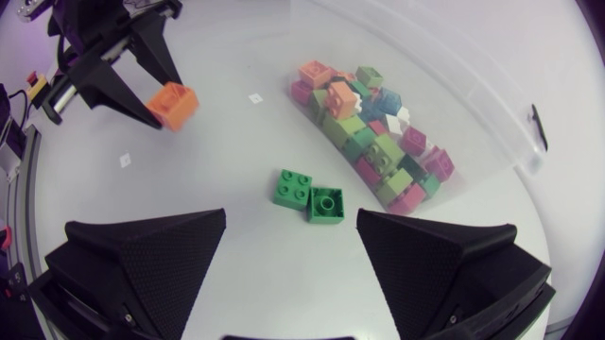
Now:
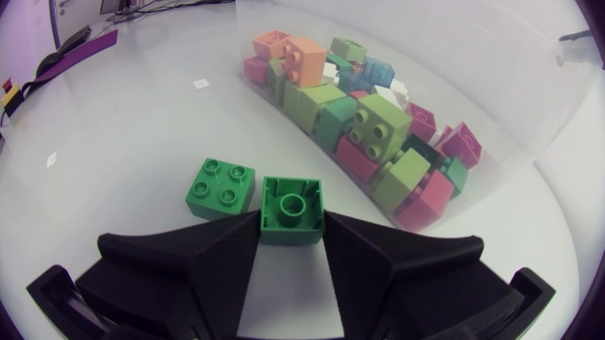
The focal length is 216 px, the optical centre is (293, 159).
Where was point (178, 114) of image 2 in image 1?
[243, 126]
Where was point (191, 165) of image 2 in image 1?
[263, 169]
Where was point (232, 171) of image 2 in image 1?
[301, 179]
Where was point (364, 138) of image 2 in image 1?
[374, 161]
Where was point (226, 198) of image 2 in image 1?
[300, 195]
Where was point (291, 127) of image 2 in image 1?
[326, 141]
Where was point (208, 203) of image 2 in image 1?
[288, 198]
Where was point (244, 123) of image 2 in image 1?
[294, 137]
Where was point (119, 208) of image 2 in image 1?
[212, 200]
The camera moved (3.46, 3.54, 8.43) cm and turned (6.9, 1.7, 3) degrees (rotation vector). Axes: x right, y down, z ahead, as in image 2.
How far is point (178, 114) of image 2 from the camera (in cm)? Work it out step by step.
Match in image 1: (243, 126)
Lens distortion: too large to triangulate
Estimated depth ~ 17.4 cm
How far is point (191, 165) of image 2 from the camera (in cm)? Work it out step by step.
Match in image 1: (263, 169)
Lens distortion: too large to triangulate
Estimated depth ~ 14.1 cm
